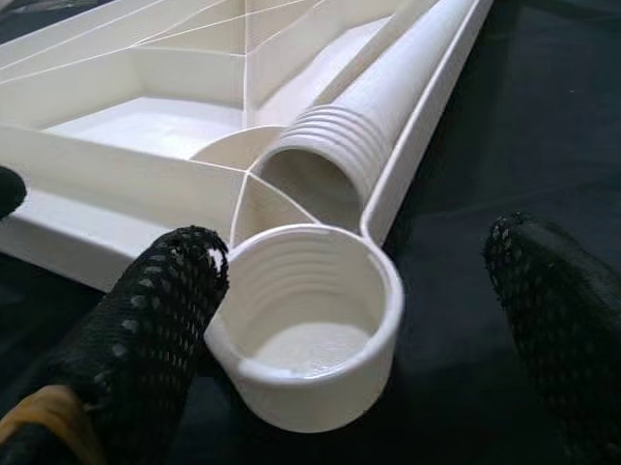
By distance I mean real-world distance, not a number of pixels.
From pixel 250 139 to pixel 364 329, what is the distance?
0.113m

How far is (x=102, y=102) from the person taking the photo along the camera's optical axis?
1.103 feet

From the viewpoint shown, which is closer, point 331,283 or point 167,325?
point 167,325

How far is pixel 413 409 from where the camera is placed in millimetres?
142

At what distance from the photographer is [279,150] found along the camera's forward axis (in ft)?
0.538

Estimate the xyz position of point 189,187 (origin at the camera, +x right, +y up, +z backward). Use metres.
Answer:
(-0.057, 0.021, -0.198)

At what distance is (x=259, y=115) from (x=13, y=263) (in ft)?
0.553

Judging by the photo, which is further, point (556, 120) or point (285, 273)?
point (556, 120)

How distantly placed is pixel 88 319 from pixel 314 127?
120 millimetres

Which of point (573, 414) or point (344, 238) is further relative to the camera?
point (344, 238)

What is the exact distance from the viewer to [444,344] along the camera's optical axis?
15.7 cm

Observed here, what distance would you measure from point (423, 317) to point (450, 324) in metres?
0.010

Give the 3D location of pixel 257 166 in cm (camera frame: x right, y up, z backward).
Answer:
(-2.2, 2.7, -17.3)

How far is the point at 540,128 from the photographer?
0.828ft

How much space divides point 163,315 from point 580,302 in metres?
0.067

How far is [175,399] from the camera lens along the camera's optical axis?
2.81 inches

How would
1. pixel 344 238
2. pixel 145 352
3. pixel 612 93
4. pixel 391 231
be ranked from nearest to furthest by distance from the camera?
1. pixel 145 352
2. pixel 344 238
3. pixel 391 231
4. pixel 612 93

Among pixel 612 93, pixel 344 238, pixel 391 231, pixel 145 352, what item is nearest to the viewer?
pixel 145 352

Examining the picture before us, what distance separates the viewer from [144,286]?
7.0 cm

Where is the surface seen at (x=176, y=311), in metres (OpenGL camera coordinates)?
(-0.024, -0.014, -0.075)

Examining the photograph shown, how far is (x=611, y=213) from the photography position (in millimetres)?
192

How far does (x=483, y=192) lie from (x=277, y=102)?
16.5cm

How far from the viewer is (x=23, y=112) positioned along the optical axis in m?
0.308
